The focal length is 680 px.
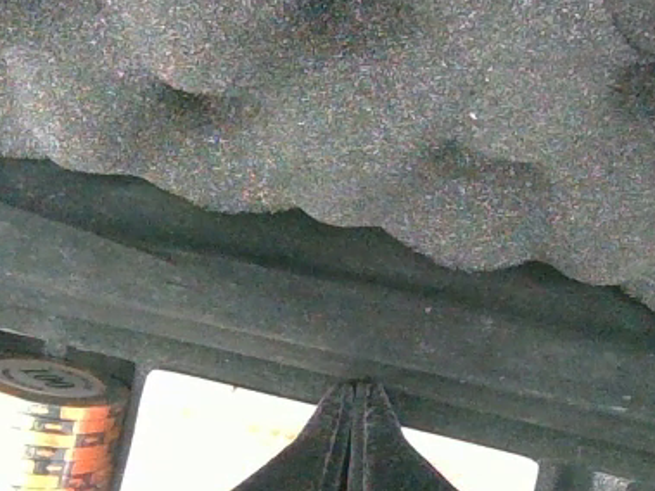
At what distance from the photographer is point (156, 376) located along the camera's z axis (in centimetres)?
16.6

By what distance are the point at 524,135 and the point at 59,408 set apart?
0.382 feet

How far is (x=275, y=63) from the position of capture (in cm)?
11.6

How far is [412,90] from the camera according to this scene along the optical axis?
11.5 centimetres

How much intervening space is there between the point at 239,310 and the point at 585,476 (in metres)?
0.107

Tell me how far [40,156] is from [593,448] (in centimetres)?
13.5

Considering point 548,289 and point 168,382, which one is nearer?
point 548,289

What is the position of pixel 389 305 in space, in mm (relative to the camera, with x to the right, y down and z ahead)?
(12, 12, 129)

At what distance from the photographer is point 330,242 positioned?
0.460ft

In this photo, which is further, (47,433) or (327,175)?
(47,433)

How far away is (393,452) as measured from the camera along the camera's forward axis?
0.099 m

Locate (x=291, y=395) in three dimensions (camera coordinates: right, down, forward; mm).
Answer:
(-8, 34, 153)

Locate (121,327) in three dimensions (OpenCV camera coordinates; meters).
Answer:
(-0.045, 0.018, 0.151)

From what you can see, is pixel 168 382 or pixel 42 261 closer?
pixel 42 261

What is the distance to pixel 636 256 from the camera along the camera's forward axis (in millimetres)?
120

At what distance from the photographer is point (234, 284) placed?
0.132m

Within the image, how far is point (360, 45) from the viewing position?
0.117m

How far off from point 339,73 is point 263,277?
0.040m

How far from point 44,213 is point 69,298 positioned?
21 millimetres

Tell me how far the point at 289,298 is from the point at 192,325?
21 mm

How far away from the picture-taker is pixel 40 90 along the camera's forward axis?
0.127 m
